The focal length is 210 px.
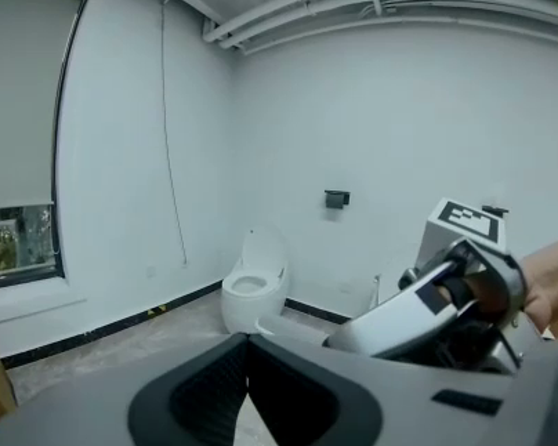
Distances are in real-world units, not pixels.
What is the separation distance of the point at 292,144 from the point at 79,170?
1595mm

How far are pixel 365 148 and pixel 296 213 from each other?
75.3 cm

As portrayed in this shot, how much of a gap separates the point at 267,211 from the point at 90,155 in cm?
146.5

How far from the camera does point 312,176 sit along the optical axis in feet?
5.631

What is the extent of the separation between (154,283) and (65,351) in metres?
0.815

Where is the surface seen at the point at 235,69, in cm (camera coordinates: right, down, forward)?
(-39.9, -163.1, 190.6)

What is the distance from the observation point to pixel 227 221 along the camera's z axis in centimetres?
208.2

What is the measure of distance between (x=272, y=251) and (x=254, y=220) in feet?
1.676

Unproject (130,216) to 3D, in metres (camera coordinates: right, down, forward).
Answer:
(-1.013, -0.058, 1.209)

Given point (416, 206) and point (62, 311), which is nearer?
point (62, 311)

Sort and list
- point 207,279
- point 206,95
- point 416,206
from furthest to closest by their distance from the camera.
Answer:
point 207,279 > point 206,95 > point 416,206

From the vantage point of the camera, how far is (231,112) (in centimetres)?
195.8

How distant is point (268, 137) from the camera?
1.844 metres

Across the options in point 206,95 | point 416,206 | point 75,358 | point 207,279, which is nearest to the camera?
point 75,358

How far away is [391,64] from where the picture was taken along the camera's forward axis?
1342 millimetres

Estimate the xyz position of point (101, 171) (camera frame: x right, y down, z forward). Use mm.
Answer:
(-1094, -342, 1005)

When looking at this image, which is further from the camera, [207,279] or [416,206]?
[207,279]

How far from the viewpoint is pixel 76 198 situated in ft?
2.904

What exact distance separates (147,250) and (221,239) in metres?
0.808

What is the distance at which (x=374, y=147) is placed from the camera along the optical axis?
149.1 cm

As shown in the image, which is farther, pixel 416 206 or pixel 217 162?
pixel 217 162

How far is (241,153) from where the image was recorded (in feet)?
6.513

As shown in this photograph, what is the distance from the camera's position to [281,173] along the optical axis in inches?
72.18
